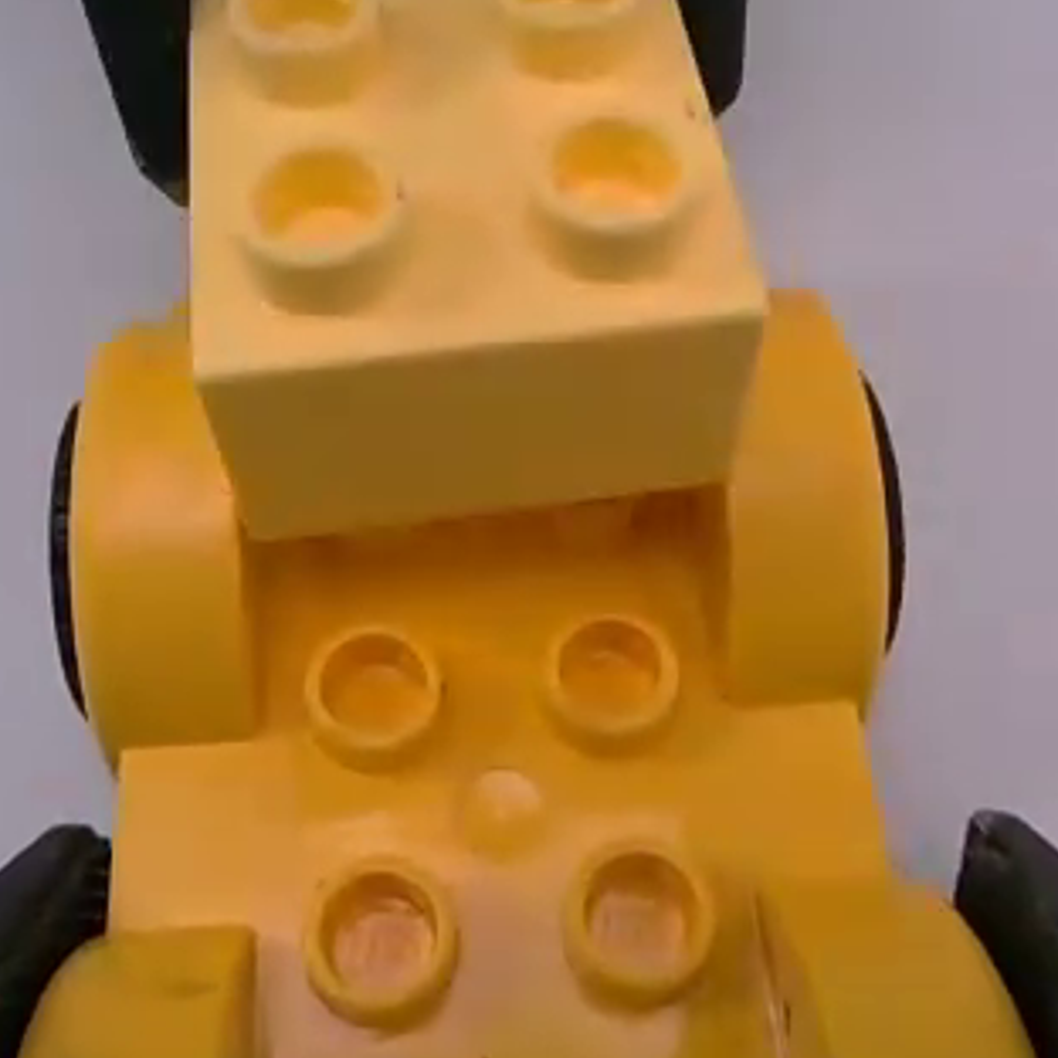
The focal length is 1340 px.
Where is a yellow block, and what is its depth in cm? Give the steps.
Pixel: (476, 286)
Opposite edges: (192, 253), (735, 196)
Size in pixels = √((735 - 192)² + (253 - 196)²) = 546 px
True size ≈ 3.1 cm
Depth = focal length × true size / size in pixels = 1340 × 3.1 / 546 = 7.6 cm
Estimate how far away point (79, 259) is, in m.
0.14
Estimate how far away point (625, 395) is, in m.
0.08
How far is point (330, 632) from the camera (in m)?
0.09
